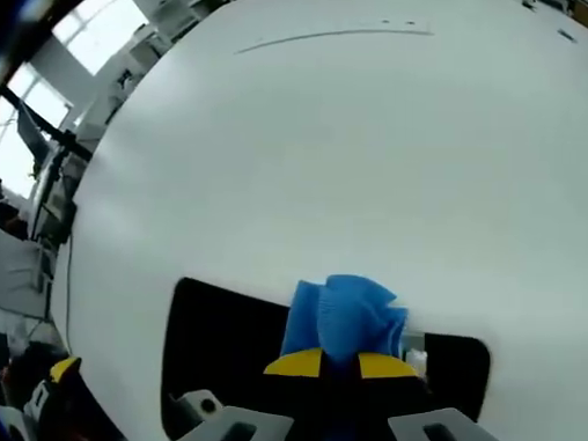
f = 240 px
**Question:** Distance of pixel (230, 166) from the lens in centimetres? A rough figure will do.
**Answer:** 21 cm

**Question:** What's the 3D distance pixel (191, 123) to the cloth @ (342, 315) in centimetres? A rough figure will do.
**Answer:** 29 cm

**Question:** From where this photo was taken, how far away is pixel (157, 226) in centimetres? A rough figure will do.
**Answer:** 23 cm

